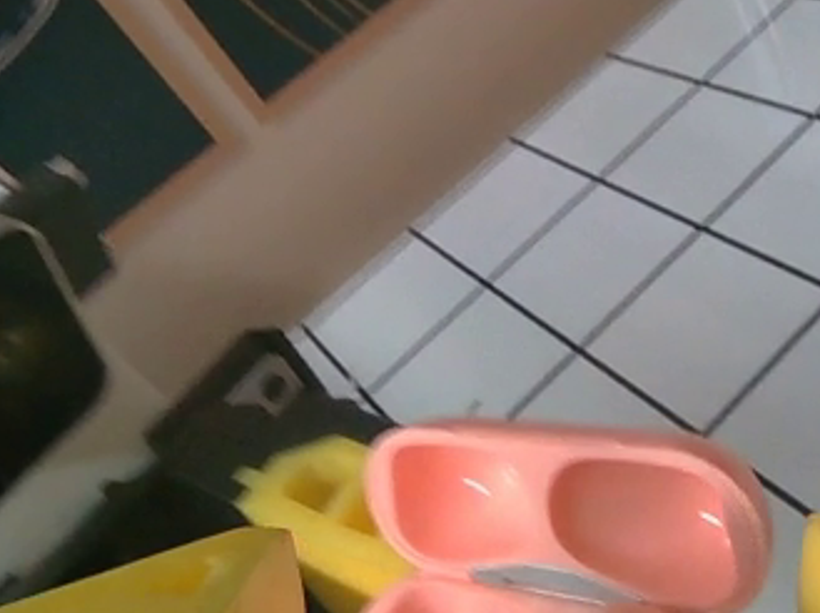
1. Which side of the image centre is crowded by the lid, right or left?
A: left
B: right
B
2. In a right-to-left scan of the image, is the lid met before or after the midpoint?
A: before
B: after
A
